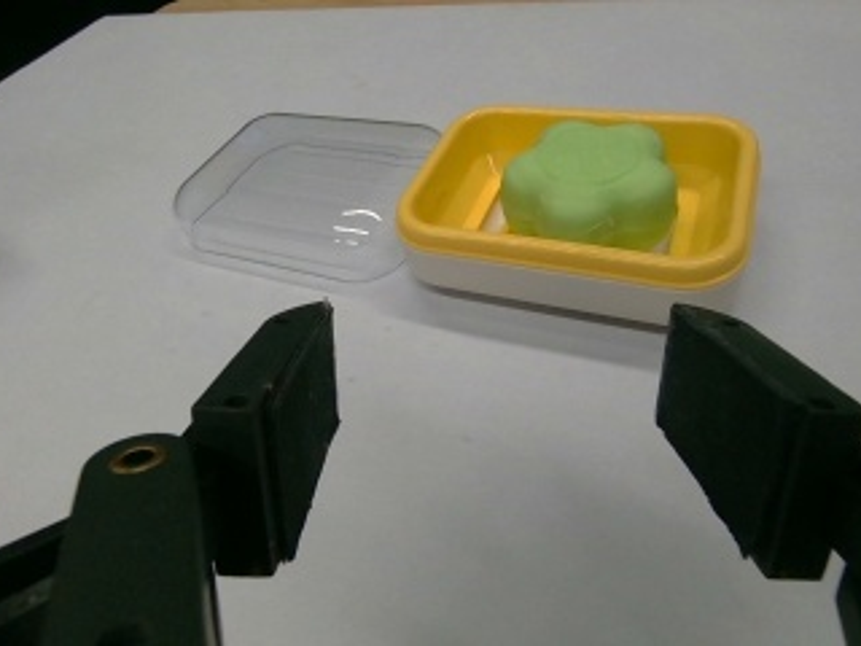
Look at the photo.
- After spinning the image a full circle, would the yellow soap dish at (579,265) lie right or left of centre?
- Right.
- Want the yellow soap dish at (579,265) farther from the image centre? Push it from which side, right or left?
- Left.
